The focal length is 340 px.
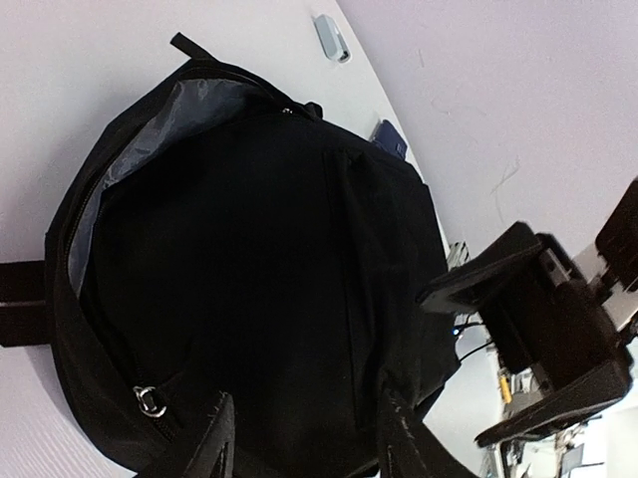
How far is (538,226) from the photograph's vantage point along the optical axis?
66.1 centimetres

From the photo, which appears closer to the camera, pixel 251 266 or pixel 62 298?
pixel 62 298

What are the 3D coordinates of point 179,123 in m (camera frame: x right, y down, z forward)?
(-0.093, -0.077, 0.221)

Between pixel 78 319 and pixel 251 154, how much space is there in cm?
15.9

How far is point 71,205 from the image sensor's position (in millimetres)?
137

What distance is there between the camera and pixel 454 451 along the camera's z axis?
0.547 meters

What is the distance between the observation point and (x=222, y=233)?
0.688 feet

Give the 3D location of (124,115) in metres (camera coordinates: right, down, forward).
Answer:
(-0.108, -0.068, 0.168)

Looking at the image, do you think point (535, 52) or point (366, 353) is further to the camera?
point (535, 52)

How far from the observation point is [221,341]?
0.616 feet

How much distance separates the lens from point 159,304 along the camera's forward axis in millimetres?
180

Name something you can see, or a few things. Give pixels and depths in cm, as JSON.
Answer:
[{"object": "blue pouch", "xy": [391, 137], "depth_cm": 62.3}]

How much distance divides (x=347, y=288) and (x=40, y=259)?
22.1 centimetres

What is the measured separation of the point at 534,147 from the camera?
2.005ft

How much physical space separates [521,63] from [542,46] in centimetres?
6.4

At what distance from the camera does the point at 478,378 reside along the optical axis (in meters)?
0.729

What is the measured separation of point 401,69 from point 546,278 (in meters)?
0.691
